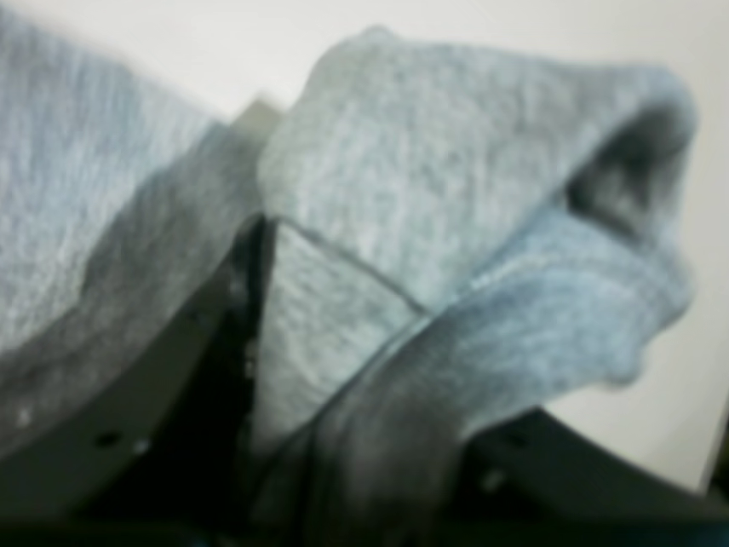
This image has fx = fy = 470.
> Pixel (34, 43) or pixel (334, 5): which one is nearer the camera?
pixel (34, 43)
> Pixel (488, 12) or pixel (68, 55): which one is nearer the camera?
pixel (68, 55)
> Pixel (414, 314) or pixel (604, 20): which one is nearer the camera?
pixel (414, 314)
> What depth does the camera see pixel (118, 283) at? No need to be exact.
approx. 14 cm
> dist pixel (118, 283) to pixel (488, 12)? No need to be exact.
approx. 21 cm
